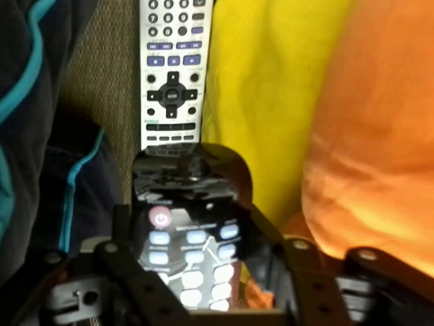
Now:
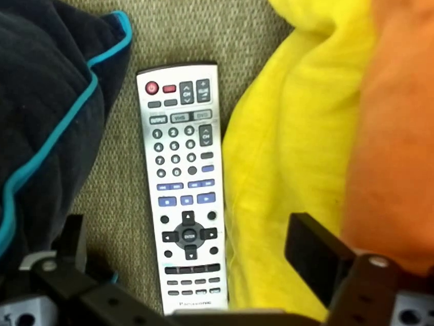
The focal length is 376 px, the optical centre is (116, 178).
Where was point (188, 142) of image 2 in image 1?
[182, 1]
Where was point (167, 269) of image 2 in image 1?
[148, 126]
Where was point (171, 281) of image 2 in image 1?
[151, 136]
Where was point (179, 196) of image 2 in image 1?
[167, 57]
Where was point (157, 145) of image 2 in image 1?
[151, 2]
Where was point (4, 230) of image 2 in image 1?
[35, 57]
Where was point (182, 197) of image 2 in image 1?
[170, 58]
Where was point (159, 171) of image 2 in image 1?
[151, 29]
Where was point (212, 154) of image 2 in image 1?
[203, 16]
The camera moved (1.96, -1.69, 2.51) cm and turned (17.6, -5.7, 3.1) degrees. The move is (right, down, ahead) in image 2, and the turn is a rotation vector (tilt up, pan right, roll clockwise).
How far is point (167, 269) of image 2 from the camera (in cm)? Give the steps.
Same point in image 1: (148, 126)
Lens distortion: small
Corrected for the turn = (148, 126) rotated by (-17.6, 5.7, -3.1) degrees = (187, 240)
Parallax in y = 240 - 269 = -29 px
Pixels from centre = 240 - 178 = 62 px
Depth = (focal length * move down - pixels from centre * move ahead) / parallax = (376 * (-1.69) - 62 * 2.51) / (-29) = (-635.44 - 155.62) / (-29) = -791.06 / (-29) = 27.3 cm
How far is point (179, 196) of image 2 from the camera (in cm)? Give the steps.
Same point in image 1: (167, 57)
Lens distortion: small
Corrected for the turn = (167, 57) rotated by (-17.6, 5.7, -3.1) degrees = (199, 172)
Parallax in y = 172 - 196 = -24 px
Pixels from centre = 172 - 178 = -6 px
Depth = (focal length * move down - pixels from centre * move ahead) / parallax = (376 * (-1.69) - (-6) * 2.51) / (-24) = (-635.44 - (-15.06)) / (-24) = -620.38 / (-24) = 25.8 cm
